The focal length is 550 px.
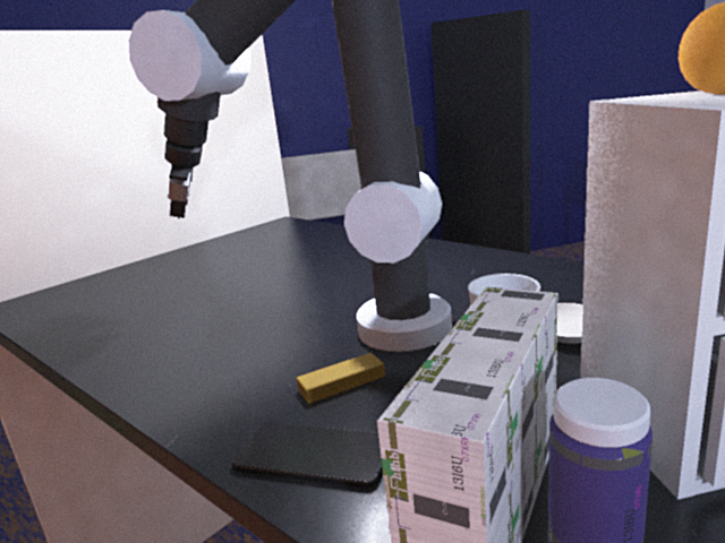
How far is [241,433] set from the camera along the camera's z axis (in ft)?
1.962

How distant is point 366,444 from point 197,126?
0.473 m

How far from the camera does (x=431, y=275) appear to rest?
985 millimetres

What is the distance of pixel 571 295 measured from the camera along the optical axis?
32.92 inches

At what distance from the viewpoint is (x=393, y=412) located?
1.097ft

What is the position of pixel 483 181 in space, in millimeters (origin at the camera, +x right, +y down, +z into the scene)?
(625, -465, 2824)

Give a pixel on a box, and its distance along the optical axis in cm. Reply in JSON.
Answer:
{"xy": [475, 425], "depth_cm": 31.2}

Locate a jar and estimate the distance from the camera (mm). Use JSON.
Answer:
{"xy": [598, 463], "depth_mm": 311}

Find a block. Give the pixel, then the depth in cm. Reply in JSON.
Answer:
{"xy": [340, 377], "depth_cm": 64.7}

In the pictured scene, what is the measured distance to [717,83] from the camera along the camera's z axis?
1.380ft

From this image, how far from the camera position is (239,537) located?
59.36 inches

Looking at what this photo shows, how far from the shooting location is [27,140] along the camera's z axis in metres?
1.079

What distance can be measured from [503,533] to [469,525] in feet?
0.167

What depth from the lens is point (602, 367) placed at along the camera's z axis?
530 millimetres

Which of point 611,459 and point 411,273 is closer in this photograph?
point 611,459

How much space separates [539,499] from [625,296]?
189 mm

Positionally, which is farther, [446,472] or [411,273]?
[411,273]

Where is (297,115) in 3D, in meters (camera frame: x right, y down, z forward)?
(-0.326, -0.792, 2.860)
